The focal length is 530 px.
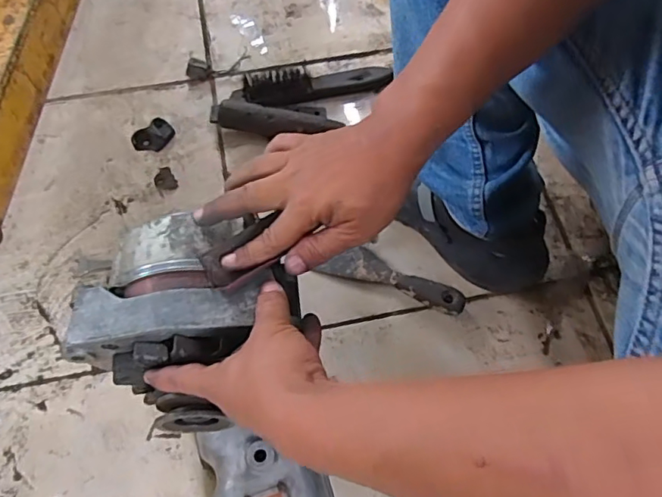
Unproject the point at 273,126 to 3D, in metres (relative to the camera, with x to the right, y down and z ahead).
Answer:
(-0.077, -0.162, 0.703)

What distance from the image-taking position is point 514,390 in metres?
0.22

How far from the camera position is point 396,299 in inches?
24.94

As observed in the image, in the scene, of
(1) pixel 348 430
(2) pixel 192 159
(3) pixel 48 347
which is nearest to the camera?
(1) pixel 348 430

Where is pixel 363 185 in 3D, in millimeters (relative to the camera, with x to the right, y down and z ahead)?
(22, -42, 357)

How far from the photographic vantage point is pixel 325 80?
2.475 feet

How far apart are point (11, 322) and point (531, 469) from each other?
1.986ft

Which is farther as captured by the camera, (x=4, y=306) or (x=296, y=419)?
(x=4, y=306)

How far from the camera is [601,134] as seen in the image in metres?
0.37

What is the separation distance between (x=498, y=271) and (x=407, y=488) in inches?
15.97

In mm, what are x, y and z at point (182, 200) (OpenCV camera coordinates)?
(-194, -63, 692)

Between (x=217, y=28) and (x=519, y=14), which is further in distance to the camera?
(x=217, y=28)

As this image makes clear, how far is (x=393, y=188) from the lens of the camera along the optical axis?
36.0 cm

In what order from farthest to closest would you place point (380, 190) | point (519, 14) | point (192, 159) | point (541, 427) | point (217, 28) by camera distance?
point (217, 28), point (192, 159), point (380, 190), point (519, 14), point (541, 427)

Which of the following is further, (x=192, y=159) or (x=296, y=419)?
(x=192, y=159)

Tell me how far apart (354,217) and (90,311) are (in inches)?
8.31

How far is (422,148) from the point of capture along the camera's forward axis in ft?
1.14

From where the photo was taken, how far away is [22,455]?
0.55 meters

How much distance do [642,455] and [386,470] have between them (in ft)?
0.34

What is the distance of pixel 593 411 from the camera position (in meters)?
0.19

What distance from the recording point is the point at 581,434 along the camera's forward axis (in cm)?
18.5

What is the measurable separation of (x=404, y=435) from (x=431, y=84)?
0.694 ft

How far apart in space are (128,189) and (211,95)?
18.6 centimetres
